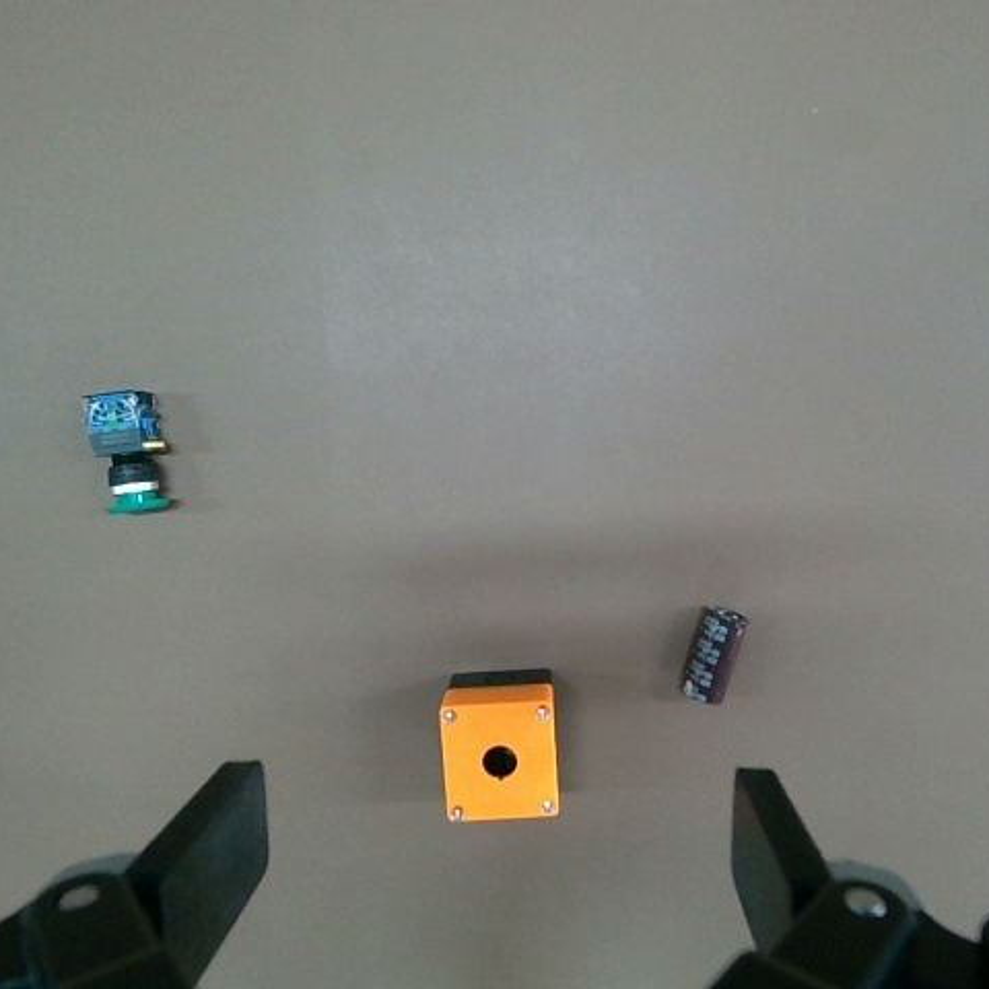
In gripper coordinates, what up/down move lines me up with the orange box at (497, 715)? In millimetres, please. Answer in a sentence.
You'd move 117 millimetres down.
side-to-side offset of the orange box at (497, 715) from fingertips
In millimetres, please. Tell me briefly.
25 millimetres left or so.
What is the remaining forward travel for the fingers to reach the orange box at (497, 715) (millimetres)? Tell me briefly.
Around 329 millimetres to go.
